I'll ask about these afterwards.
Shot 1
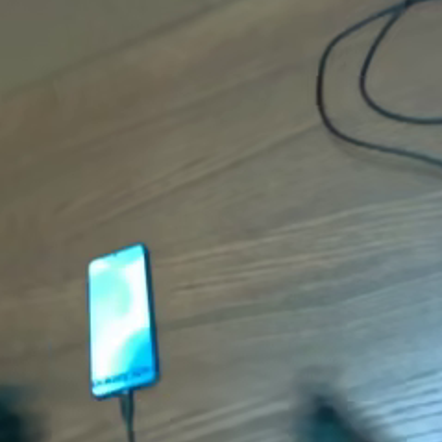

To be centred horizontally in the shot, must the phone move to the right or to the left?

right

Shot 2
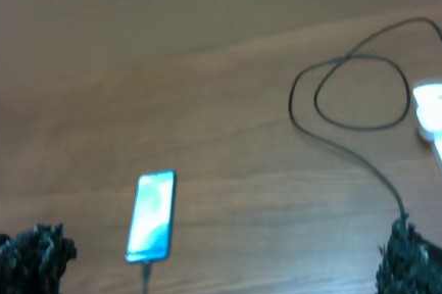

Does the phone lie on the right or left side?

left

